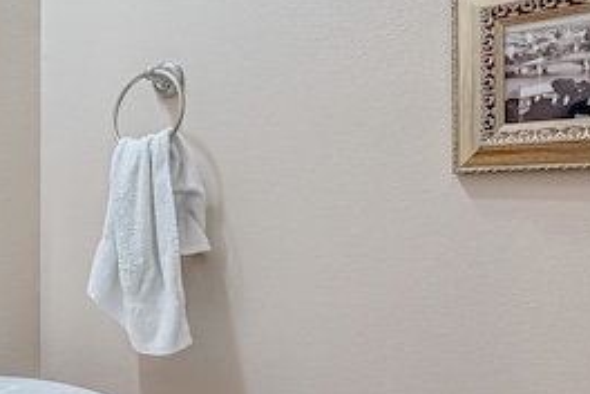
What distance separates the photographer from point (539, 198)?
83cm

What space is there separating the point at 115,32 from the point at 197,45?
0.18 metres

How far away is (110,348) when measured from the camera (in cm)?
107

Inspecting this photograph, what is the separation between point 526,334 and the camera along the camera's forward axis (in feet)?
2.72

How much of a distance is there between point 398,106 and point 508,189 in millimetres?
173

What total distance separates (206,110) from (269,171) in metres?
0.15

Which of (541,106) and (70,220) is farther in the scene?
(70,220)

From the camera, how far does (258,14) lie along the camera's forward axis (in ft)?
3.14

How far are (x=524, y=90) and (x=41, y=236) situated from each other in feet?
2.79

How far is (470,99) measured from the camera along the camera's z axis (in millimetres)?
839

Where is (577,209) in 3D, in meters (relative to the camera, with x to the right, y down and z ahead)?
(0.32, 0.02, 0.81)

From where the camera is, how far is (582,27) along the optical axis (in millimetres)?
803

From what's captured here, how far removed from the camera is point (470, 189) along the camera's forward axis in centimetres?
85

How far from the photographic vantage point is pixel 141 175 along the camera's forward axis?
92 centimetres

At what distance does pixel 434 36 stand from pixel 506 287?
1.10ft

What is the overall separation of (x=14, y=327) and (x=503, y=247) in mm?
844

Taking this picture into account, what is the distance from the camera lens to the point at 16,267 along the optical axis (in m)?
1.07

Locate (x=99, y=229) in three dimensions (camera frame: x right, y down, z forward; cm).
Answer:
(-37, 6, 107)

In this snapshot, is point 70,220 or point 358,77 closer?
point 358,77

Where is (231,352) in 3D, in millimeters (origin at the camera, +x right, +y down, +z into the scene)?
(-111, 255, 977)
